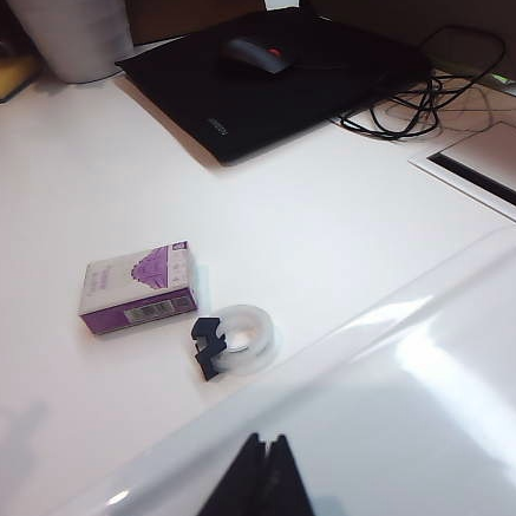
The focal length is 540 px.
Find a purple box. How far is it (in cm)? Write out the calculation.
Location: (137, 289)
Edges: (79, 303), (192, 275)
Apparent size = √((192 − 79)² + (303 − 275)²) = 116 px
Real size ≈ 7.7 cm
Depth = focal length × real size / apparent size = 540 × 7.7 / 116 = 35.8 cm
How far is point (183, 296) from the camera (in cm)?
36.7
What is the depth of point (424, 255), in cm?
38.2
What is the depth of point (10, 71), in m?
0.790
